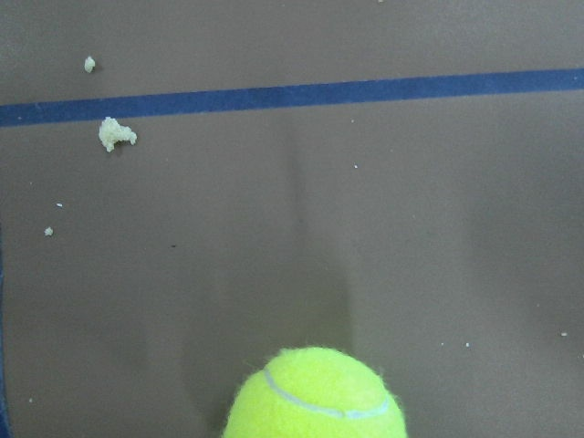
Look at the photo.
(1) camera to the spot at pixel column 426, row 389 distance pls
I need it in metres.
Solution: 0.195 metres
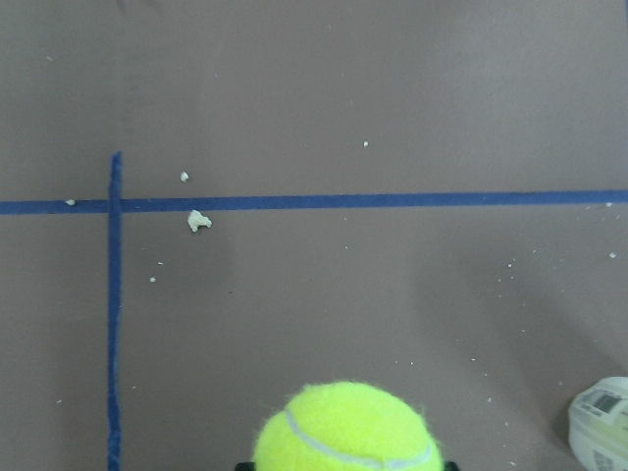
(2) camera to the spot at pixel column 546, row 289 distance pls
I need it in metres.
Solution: 0.335 metres
